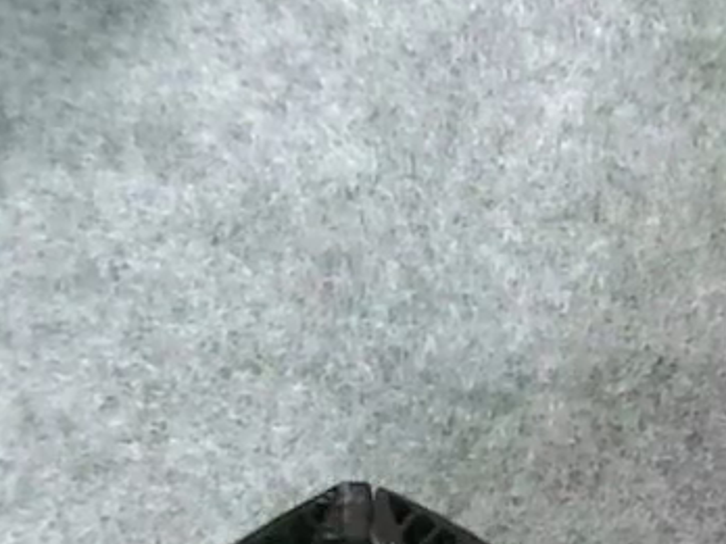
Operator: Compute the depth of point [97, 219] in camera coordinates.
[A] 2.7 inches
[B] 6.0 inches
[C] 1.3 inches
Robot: [B]
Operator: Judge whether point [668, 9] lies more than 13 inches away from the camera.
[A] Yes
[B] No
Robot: [B]
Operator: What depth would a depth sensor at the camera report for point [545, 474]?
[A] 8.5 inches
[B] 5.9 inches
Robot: [B]
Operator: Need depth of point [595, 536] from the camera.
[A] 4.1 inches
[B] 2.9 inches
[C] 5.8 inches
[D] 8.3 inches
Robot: [C]
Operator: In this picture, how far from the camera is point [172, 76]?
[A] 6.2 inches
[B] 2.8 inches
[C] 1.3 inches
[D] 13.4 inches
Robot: [A]
